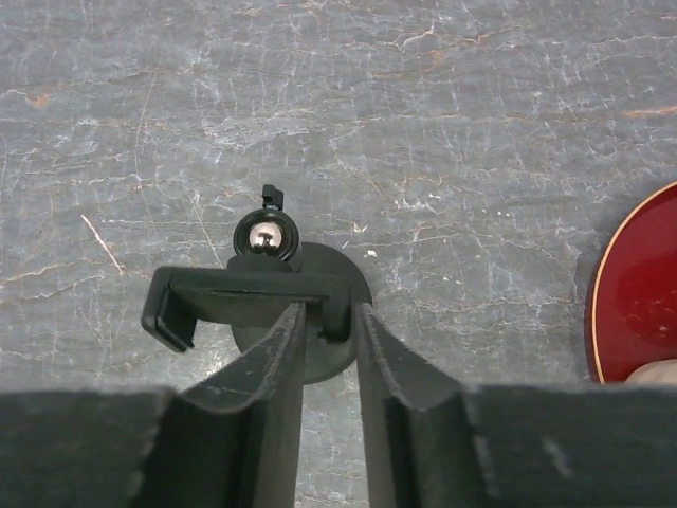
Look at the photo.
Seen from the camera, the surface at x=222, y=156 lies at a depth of 0.38 metres.
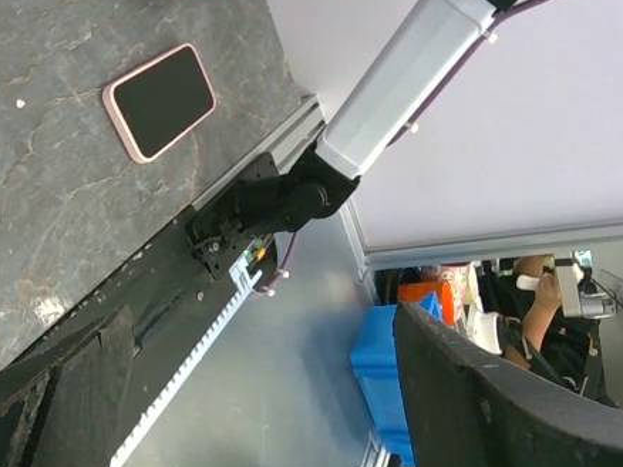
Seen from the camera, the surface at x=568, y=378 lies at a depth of 1.37 metres.
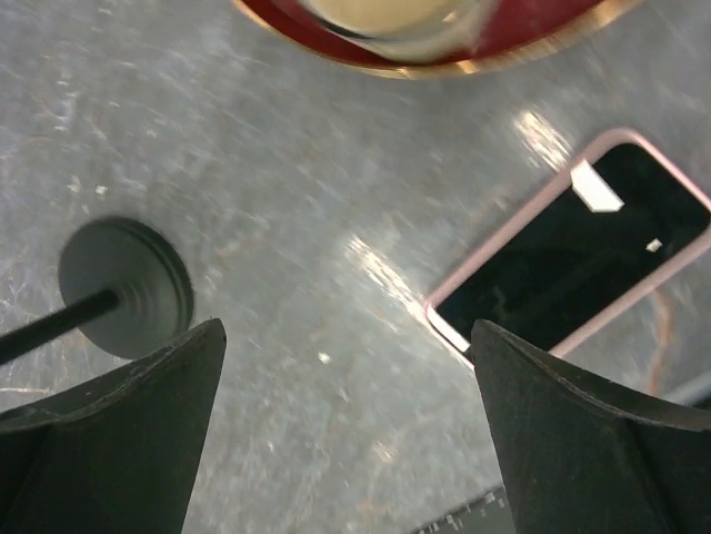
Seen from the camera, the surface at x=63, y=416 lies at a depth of 0.07 metres.
